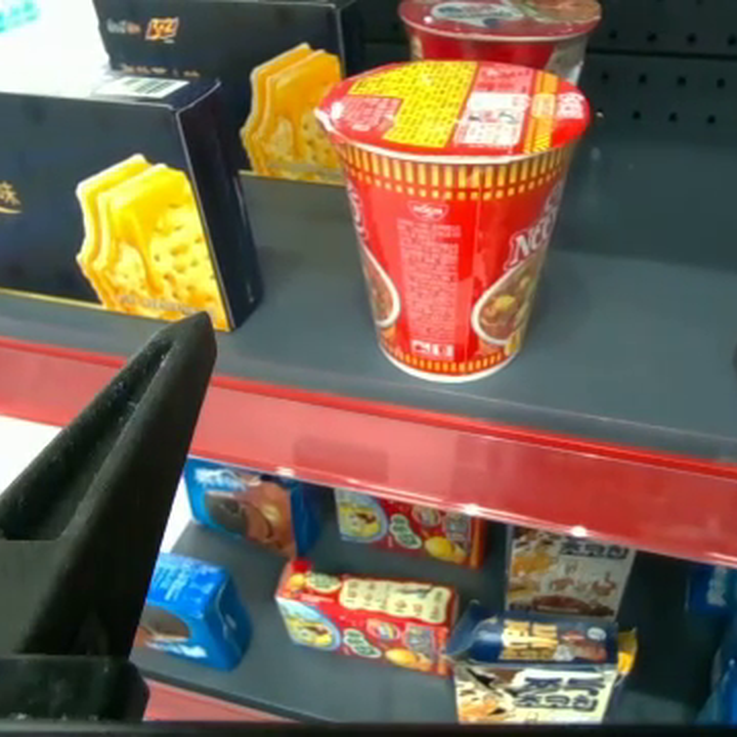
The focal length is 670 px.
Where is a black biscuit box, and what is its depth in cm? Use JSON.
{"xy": [74, 195], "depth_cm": 27.9}
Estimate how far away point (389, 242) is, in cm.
24.0
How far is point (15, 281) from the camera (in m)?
0.320
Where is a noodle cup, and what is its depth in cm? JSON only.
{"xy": [459, 215], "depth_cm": 22.2}
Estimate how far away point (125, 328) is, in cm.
30.3
